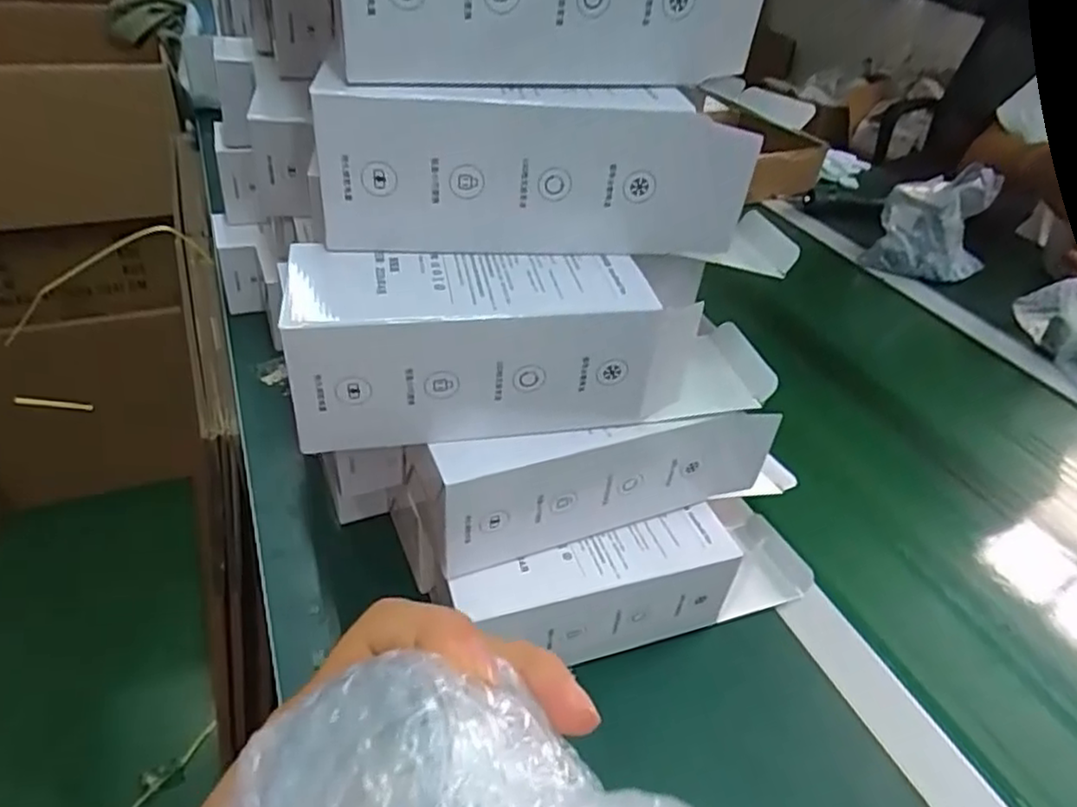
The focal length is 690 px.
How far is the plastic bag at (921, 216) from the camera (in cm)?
82.3
